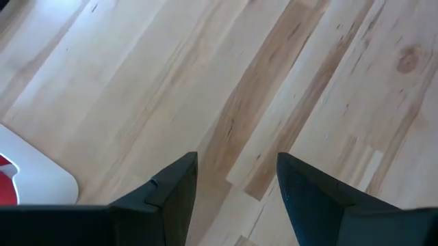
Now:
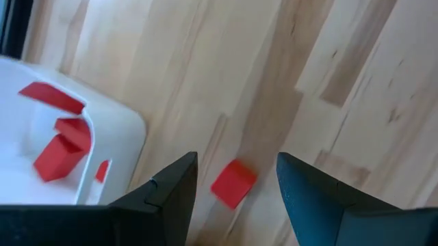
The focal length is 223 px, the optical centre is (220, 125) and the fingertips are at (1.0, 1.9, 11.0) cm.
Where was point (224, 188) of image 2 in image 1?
out of view
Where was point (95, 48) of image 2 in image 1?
[40, 102]
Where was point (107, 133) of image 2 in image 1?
[34, 198]
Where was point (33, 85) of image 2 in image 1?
out of view
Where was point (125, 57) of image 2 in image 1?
[72, 119]
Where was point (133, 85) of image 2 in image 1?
[75, 147]
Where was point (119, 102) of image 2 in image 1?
[54, 160]
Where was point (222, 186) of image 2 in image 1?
out of view
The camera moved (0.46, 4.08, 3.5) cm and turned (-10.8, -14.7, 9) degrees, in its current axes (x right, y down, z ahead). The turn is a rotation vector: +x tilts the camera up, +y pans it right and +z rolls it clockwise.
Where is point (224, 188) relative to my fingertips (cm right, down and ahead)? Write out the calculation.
Same point in image 1: out of view, so can't triangulate
Depth by eye ≈ 20.3 cm
Right of the camera = (x - centre x) · depth / focal length = (224 - 220) · 20.3 / 223 = 0.4 cm
Down from the camera = (y - centre y) · depth / focal length = (188 - 125) · 20.3 / 223 = 5.7 cm
Offset = (right, down, depth) - fingertips = (0.4, 5.7, 20.3) - (1.0, 1.9, 11.0) = (-0.6, 3.8, 9.3) cm
Between the fingers? no
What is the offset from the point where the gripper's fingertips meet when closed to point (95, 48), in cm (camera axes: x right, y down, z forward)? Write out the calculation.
Same point in image 1: (40, 102)
Lens distortion: small
Corrected for the turn = (40, 102) rotated by (10.8, 14.7, -9) degrees = (113, 86)
Shift in y = 86 - 48 = 38 px
Pixels from centre = 86 - 125 = -39 px
Depth = (focal length · move down - pixels from centre · move ahead) / shift = (223 · 4.08 - (-39) · 3.5) / 38 = (909.84 - (-136.5)) / 38 = 1046.34 / 38 = 27.5 cm
Right of the camera ≈ -15.6 cm
Down from the camera ≈ -9.6 cm
Offset = (right, down, depth) - fingertips = (-15.6, -9.6, 27.5) - (1.0, 1.9, 11.0) = (-16.6, -11.5, 16.5) cm
Between the fingers? no
